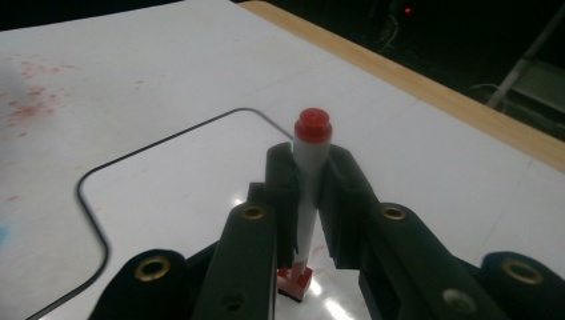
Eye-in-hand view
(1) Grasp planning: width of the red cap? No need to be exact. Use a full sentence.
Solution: The breadth of the red cap is about 1 centimeter.
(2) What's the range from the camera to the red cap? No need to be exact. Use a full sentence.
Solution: The camera is separated from the red cap by 9 centimeters.
